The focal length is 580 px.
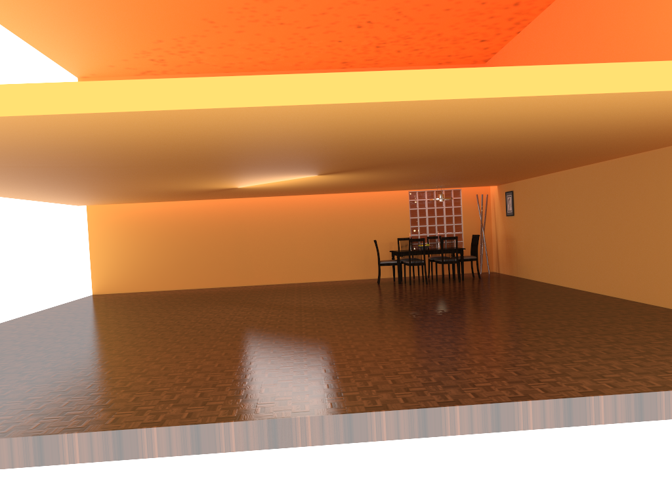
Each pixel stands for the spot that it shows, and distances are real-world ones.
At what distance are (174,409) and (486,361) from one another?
7.33ft

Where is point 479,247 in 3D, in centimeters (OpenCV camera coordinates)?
(291, -10, 1181)

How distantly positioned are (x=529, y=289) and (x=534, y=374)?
16.1 ft

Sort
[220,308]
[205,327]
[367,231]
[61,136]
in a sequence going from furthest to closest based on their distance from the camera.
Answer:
1. [367,231]
2. [220,308]
3. [205,327]
4. [61,136]

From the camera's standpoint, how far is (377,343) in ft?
16.9

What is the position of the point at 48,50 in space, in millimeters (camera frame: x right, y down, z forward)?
(-4690, -3297, 9507)

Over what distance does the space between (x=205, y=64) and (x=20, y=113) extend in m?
8.19

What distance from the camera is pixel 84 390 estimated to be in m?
4.04

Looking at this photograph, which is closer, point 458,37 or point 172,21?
point 172,21

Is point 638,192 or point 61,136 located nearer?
point 61,136

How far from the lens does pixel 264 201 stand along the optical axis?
37.7ft

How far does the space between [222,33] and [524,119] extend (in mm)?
6509

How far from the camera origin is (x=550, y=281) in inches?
360

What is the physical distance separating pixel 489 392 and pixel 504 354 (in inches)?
40.6

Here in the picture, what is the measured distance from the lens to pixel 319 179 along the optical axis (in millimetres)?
7870

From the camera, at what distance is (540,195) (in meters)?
9.37

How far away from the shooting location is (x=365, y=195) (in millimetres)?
11625

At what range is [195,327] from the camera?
658cm

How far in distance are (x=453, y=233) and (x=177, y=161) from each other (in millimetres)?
7562

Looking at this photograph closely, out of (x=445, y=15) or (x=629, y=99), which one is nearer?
(x=629, y=99)

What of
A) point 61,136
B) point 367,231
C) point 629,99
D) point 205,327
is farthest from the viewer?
point 367,231

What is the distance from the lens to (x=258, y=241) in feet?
37.8

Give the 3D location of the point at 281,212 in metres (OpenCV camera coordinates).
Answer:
(-1.07, -0.77, 11.53)
